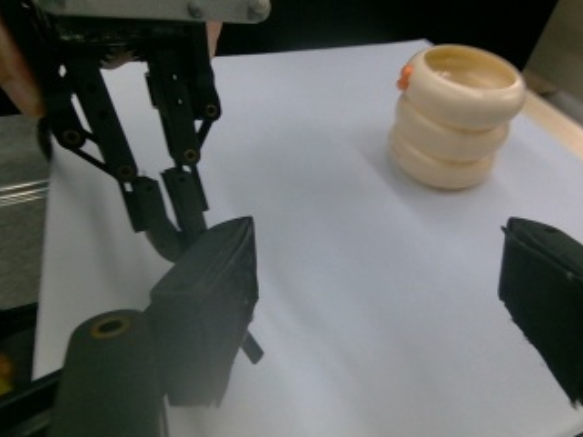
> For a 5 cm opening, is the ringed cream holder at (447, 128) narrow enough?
No.
